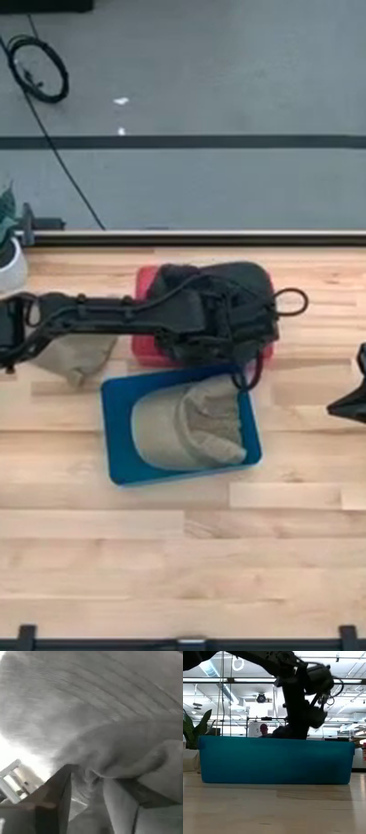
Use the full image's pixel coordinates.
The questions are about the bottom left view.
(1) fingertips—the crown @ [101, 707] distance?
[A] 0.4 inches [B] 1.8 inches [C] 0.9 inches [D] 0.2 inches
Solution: B
